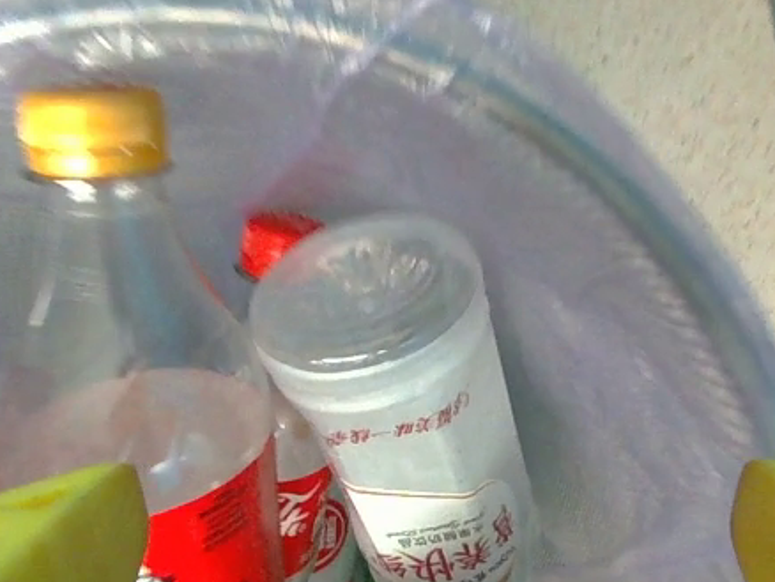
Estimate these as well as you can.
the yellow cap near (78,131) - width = 0.020 m
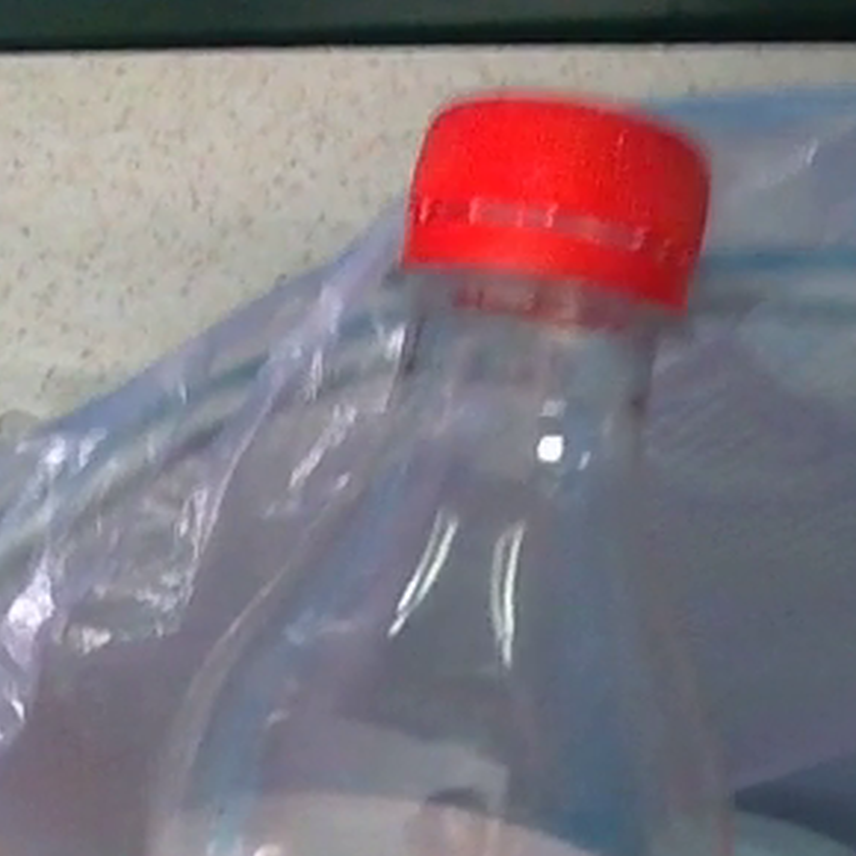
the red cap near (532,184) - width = 0.017 m
